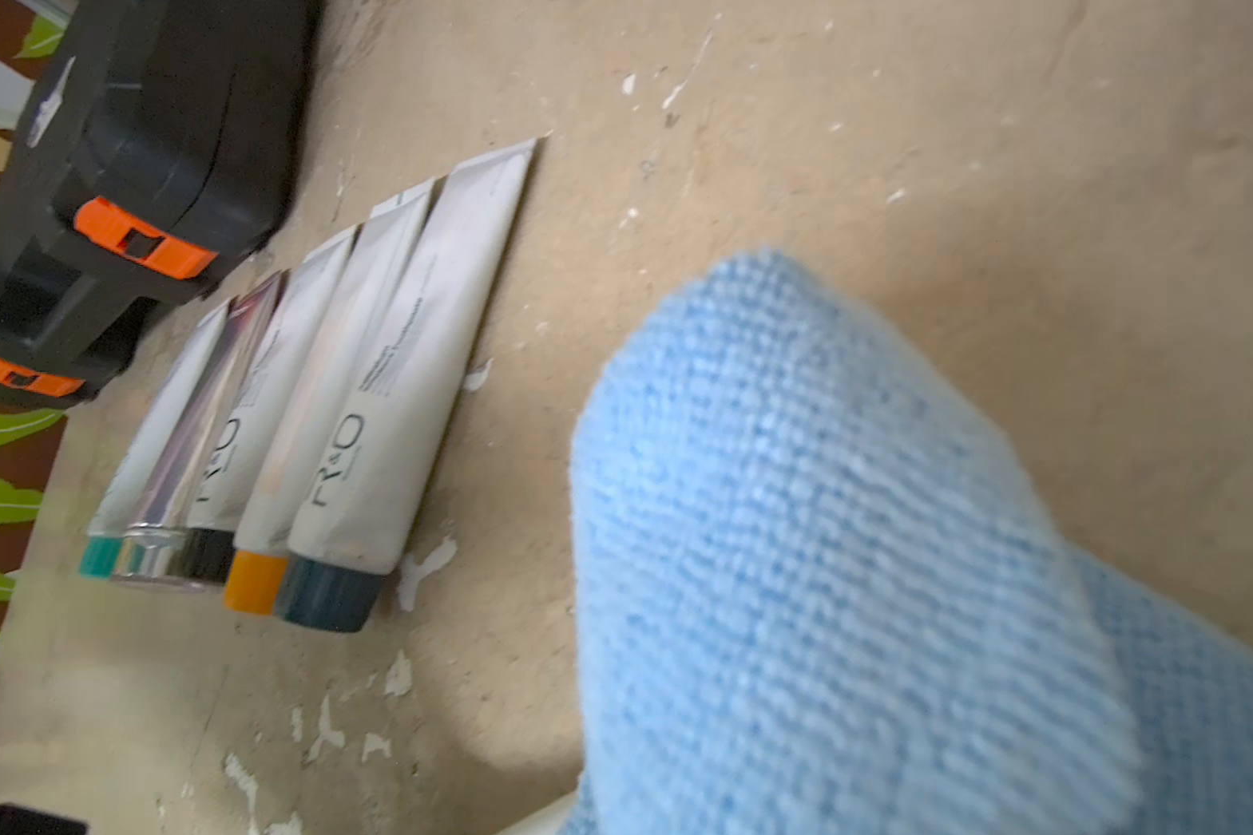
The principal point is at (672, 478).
If the camera's axes are x forward, y left, z up, what are the coordinates of the tube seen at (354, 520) relative to the camera, in cm?
Answer:
(16.7, 10.1, -1.3)
